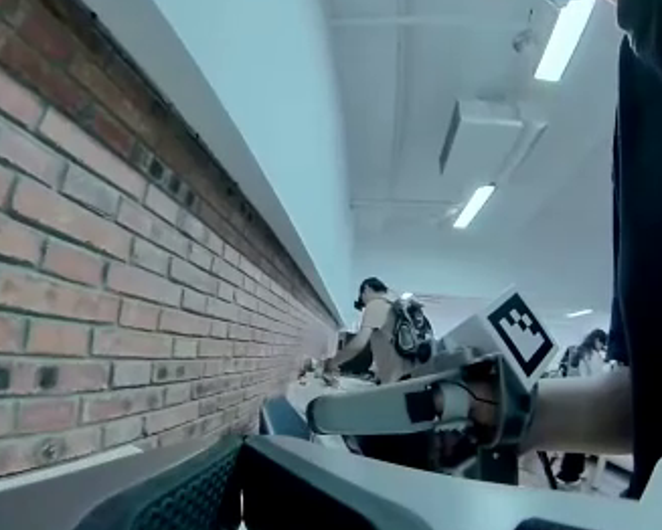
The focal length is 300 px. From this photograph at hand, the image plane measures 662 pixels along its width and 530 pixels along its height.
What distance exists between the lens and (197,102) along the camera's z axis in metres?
0.512

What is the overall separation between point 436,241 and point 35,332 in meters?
5.401

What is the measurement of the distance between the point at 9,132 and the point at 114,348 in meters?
0.392

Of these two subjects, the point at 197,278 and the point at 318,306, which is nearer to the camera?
the point at 197,278

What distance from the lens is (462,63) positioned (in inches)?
94.30

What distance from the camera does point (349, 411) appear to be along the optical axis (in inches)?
7.36

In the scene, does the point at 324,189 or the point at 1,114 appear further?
the point at 324,189

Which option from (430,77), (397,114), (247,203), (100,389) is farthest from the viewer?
(397,114)

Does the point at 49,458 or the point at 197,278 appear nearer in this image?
the point at 49,458

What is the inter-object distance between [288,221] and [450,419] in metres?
0.950

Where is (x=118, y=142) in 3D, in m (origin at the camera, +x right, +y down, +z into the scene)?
(-0.357, -0.227, 0.432)

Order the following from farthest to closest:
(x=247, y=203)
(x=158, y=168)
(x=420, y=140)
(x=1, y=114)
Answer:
(x=420, y=140) → (x=247, y=203) → (x=158, y=168) → (x=1, y=114)

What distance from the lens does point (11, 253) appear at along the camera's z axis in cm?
24.8

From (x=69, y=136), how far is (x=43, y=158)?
2.46 inches

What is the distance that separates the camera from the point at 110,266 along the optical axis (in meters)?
0.430

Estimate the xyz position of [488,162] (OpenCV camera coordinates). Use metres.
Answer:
(1.639, -1.036, 3.092)

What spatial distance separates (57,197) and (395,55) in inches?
109.31

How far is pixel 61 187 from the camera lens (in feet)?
1.062

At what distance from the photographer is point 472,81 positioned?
2.564m

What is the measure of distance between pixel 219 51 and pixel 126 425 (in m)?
0.757

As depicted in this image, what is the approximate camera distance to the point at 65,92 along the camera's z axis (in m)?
0.310

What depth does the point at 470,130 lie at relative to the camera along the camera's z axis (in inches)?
105.29

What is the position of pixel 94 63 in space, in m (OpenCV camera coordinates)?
(-0.358, -0.348, 0.354)
